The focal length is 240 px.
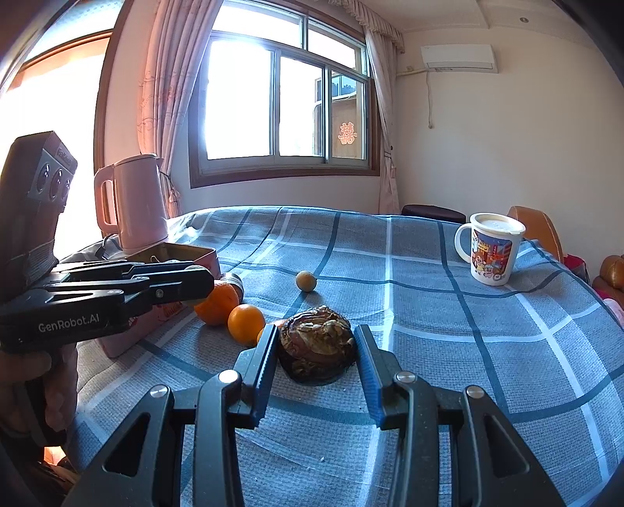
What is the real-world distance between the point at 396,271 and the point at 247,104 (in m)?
1.529

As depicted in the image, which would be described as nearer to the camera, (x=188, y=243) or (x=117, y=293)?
(x=117, y=293)

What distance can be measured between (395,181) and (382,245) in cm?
218.8

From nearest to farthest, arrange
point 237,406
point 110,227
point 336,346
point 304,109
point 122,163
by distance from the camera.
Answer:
point 237,406, point 336,346, point 122,163, point 110,227, point 304,109

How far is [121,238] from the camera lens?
44.2 centimetres

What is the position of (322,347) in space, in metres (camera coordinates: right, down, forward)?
(0.003, 0.035, 0.102)

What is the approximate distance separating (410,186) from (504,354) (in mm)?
2557

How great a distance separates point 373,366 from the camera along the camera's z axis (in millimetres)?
84

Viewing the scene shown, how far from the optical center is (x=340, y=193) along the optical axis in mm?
1991

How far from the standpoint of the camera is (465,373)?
6.45 inches

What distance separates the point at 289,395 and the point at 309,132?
195.6cm

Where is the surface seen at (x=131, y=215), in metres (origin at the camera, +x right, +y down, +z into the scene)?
(-0.428, -0.124, 0.428)

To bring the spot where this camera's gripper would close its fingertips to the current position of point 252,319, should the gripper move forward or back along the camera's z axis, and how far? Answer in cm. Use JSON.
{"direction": "forward", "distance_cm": 7.6}

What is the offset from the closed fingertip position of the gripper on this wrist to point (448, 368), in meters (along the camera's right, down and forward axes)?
(0.116, 0.050, 0.043)

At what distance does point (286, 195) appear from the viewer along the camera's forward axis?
1619 millimetres

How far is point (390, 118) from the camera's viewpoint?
2.009 metres

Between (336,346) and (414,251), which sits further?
(414,251)

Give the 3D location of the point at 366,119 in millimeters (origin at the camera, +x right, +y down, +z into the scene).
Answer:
(517, -1485, 2014)

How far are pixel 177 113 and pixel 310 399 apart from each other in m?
1.273

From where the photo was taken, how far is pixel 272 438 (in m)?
0.123

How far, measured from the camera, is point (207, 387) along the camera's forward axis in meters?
0.069

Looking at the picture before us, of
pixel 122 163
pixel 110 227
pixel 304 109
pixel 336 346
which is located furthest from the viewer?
pixel 304 109

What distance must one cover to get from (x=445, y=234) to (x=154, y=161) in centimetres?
65.6

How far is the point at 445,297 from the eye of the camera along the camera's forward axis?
0.282 meters

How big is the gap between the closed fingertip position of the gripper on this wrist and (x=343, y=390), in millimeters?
66

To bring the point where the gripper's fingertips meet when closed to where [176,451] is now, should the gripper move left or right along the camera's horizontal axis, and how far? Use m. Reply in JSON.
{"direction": "left", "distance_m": 0.045}

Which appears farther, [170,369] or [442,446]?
[170,369]
